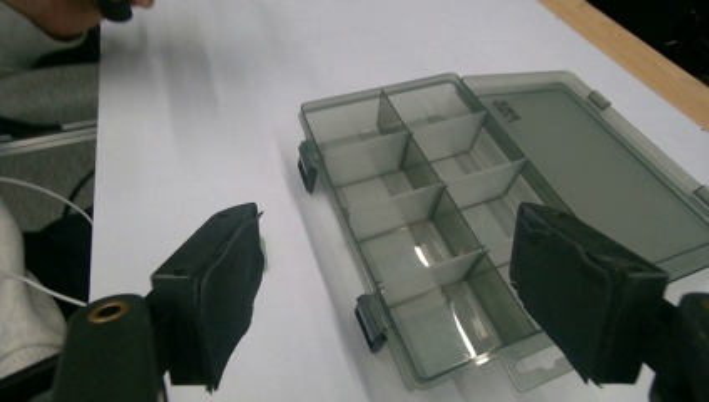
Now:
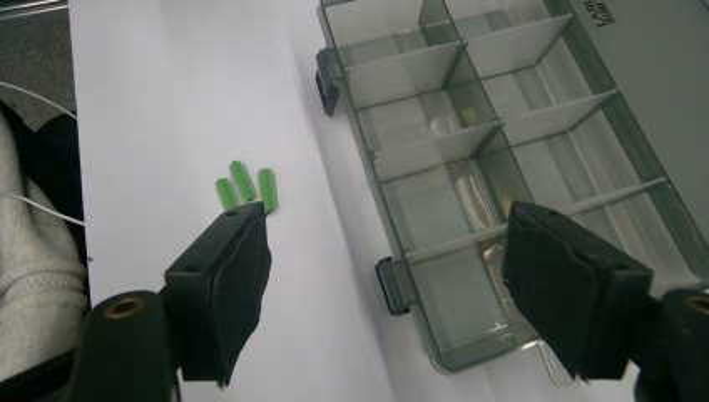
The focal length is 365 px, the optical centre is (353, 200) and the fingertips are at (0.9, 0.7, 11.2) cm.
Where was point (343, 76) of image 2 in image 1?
[320, 158]
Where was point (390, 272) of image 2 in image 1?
[366, 305]
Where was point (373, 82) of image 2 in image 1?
[345, 164]
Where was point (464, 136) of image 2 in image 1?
[417, 196]
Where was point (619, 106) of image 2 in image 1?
[530, 168]
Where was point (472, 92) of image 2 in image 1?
[423, 171]
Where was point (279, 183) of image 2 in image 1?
[268, 248]
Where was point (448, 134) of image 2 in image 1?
[405, 194]
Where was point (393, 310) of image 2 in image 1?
[373, 343]
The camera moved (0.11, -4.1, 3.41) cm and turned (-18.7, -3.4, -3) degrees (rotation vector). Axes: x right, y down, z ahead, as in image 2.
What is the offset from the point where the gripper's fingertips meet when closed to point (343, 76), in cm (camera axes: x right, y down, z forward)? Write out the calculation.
Match in image 1: (320, 158)
Lens distortion: small
With the camera's turn undone = (320, 158) rotated by (18.7, 3.4, 3) degrees = (346, 27)
Disparity in y = 27 - 76 = -49 px
Pixels from centre = 27 - 200 = -173 px
Depth = (focal length · move down - pixels from centre · move ahead) / disparity = (365 · (-4.1) - (-173) · 3.41) / (-49) = (-1496.5 - (-589.93)) / (-49) = -906.57 / (-49) = 18.5 cm
Right of the camera = (x - centre x) · depth / focal length = (343 - 353) · 18.5 / 365 = -0.5 cm
Down from the camera = (y - centre y) · depth / focal length = (76 - 200) · 18.5 / 365 = -6.3 cm
Offset = (right, down, depth) - fingertips = (-0.5, -6.3, 18.5) - (0.9, 0.7, 11.2) = (-1.4, -7.0, 7.3) cm
Between the fingers? no
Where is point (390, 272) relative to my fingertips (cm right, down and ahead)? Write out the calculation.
Match in image 1: (366, 305)
Lens distortion: small
With the camera's turn undone = (366, 305) rotated by (18.7, 3.4, 3) degrees = (385, 184)
Disparity in y = 184 - 272 = -88 px
Pixels from centre = 184 - 200 = -16 px
Depth = (focal length · move down - pixels from centre · move ahead) / disparity = (365 · (-4.1) - (-16) · 3.41) / (-88) = (-1496.5 - (-54.56)) / (-88) = -1441.94 / (-88) = 16.4 cm
Right of the camera = (x - centre x) · depth / focal length = (390 - 353) · 16.4 / 365 = 1.7 cm
Down from the camera = (y - centre y) · depth / focal length = (272 - 200) · 16.4 / 365 = 3.2 cm
Offset = (right, down, depth) - fingertips = (1.7, 3.2, 16.4) - (0.9, 0.7, 11.2) = (0.8, 2.5, 5.2) cm
Between the fingers? no
